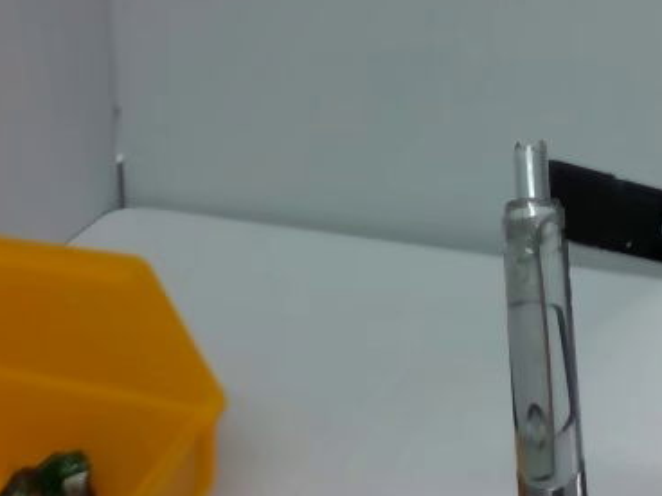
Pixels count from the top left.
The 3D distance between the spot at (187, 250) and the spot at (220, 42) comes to 14.4 centimetres.
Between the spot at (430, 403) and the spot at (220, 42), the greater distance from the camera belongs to the spot at (220, 42).
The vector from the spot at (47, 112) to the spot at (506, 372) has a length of 33.2 centimetres.
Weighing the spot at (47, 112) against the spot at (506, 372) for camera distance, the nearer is the spot at (506, 372).
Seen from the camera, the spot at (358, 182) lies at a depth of 76.0 centimetres.
